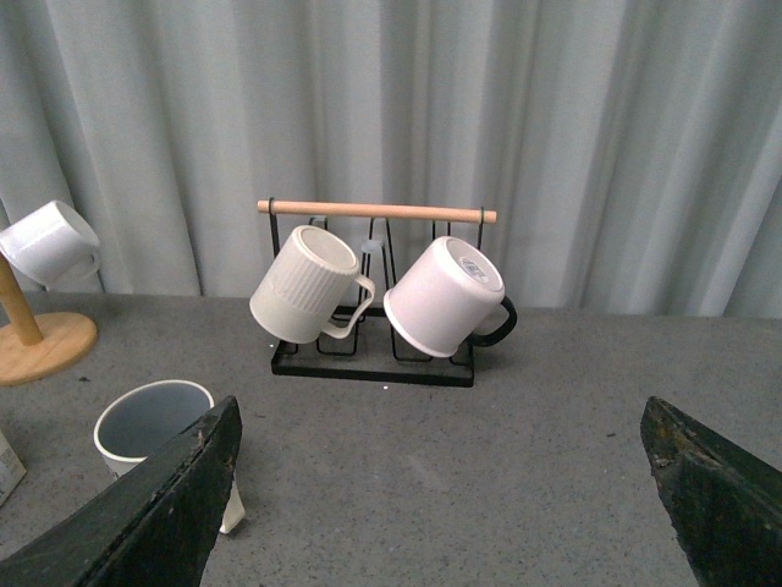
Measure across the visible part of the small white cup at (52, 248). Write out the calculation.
Actual span ≈ 8.4 cm
Opposite edges: (18, 269), (89, 226)
Apparent span = √((89 - 18)² + (269 - 226)²) = 83 px
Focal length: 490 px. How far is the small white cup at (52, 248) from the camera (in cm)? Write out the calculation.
Distance from the camera = focal length × actual span / apparent span = 490 × 8.4 / 83 = 49.6 cm
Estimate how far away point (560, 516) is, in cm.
39.9
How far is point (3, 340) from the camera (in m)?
0.583
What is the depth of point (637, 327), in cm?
65.9
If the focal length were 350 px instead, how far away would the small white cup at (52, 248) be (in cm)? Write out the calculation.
Distance from the camera = focal length × actual span / apparent span = 350 × 8.4 / 83 = 35.4 cm
